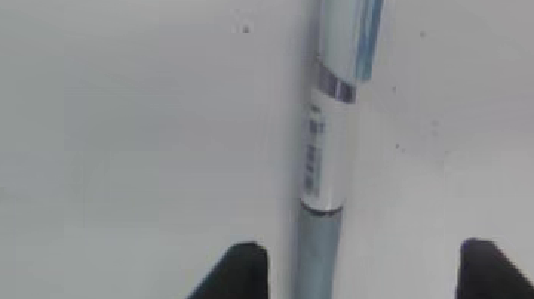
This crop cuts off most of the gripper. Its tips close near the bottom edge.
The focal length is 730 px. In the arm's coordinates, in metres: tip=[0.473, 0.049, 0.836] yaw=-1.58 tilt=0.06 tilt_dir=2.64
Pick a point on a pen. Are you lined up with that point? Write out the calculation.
Pen: at (335, 83)
Spot straight below the gripper: (368, 104)
Offset right in the picture ≈ -0.008 m
Offset up in the picture ≈ 0.009 m
Picture right, in the arm's axes = (cos(yaw), sin(yaw)) = (cos(-1.58), sin(-1.58)) = (-0.009, -1.000)
Picture up, in the arm's axes = (-sin(yaw), cos(yaw)) = (1.000, -0.009)
Move = offset right × picture right + offset up × picture up = -0.008 × (-0.009, -1.000) + 0.009 × (1.000, -0.009) = (0.009, 0.008) m
New position = tip + move = (0.473, 0.049) + (0.009, 0.008) = (0.482, 0.057) m
Distance to move = √(0.009² + 0.008²) = 0.012 m
Lined up (within 0.02 m)? 0.012 < 0.02, so yes
